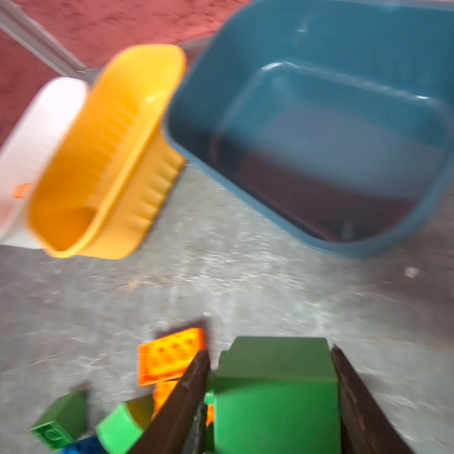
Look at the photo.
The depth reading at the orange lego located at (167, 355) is 22.4 cm.
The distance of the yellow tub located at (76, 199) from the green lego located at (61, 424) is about 24.4 cm.
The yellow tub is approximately 22.6 cm in width.
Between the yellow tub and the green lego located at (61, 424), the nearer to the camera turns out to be the green lego.
